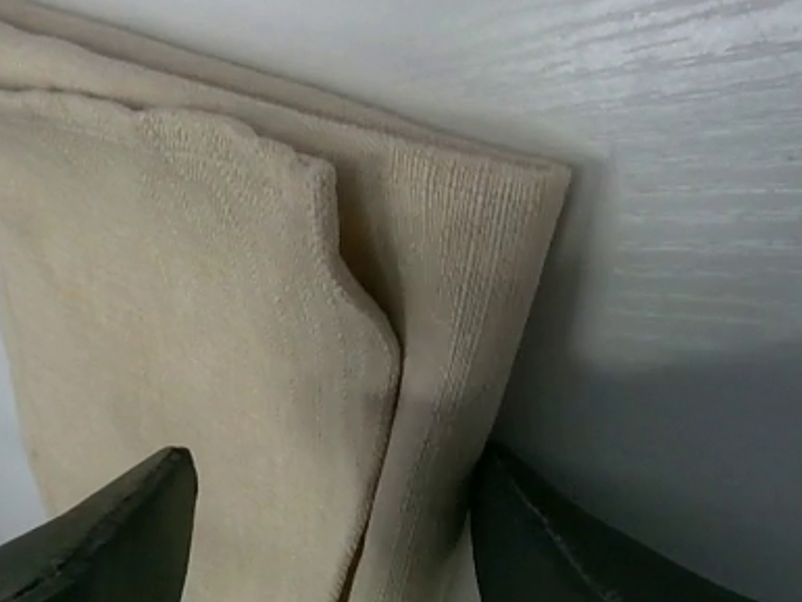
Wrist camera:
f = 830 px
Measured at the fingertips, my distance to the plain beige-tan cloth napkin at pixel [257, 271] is 0.039 meters.
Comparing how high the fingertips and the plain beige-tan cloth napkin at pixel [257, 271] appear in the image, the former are lower.
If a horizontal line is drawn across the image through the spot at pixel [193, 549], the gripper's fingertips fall above it.
